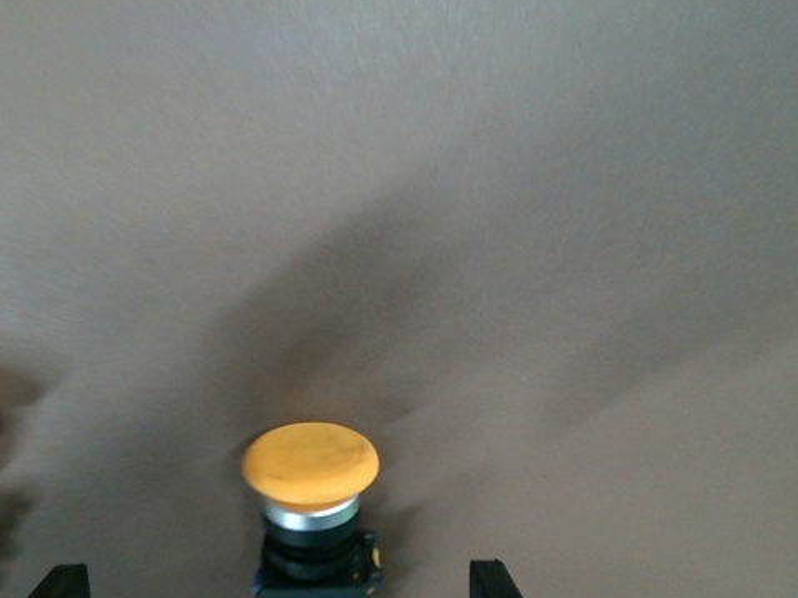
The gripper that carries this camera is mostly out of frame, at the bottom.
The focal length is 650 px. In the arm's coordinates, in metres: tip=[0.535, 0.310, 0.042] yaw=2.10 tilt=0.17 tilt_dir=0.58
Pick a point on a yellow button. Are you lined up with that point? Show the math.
Yellow button: at (307, 465)
Where the gripper would land: (284, 529)
Gap right in the picture: about 0.007 m
Gap up in the picture: about 0.019 m
Picture right, in the arm's axes = (cos(yaw), sin(yaw)) = (cos(2.10), sin(2.10)) = (-0.505, 0.863)
Picture up, in the arm's axes = (-sin(yaw), cos(yaw)) = (-0.863, -0.505)
Move = gap right * picture right + gap up * picture up = 0.007 * (-0.505, 0.863) + 0.019 * (-0.863, -0.505) = (-0.020, -0.004) m
New position = tip + move = (0.535, 0.310) + (-0.020, -0.004) = (0.515, 0.306) m
Distance to move = sqrt((-0.020)^2 + (-0.004)^2) = 0.02040 m
Lined up (within 0.02 m)? 0.02040 >= 0.02, so no
